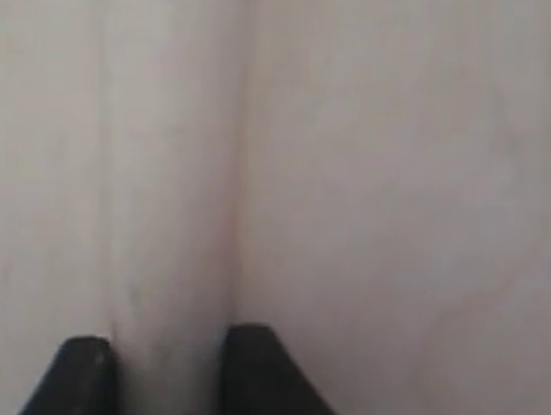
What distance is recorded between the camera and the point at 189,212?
114 millimetres

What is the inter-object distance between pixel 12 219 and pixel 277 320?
0.124 feet

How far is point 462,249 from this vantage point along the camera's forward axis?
11.1 centimetres

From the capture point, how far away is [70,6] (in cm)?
10.0

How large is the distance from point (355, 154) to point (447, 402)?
39mm

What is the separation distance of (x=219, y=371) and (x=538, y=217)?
0.137 feet

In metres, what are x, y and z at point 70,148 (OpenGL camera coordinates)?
(-0.025, 0.007, -0.112)

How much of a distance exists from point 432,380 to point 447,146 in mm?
35

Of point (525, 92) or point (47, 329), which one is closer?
point (525, 92)

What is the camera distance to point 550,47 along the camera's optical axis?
0.310 ft

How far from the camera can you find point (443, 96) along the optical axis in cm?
9.9

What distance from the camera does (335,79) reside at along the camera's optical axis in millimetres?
100

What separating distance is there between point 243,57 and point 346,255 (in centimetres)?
2.9

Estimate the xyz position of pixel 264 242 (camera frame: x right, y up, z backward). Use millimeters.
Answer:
(-1, -4, -115)

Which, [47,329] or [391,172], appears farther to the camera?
[47,329]

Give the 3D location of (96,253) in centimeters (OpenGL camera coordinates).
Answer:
(-2.4, -0.6, -12.1)

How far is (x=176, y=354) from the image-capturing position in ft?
0.41

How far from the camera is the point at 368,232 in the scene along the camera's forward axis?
0.365 feet

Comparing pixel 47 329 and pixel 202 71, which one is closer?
pixel 202 71

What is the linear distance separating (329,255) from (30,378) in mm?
54

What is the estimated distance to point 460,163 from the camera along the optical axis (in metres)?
0.10
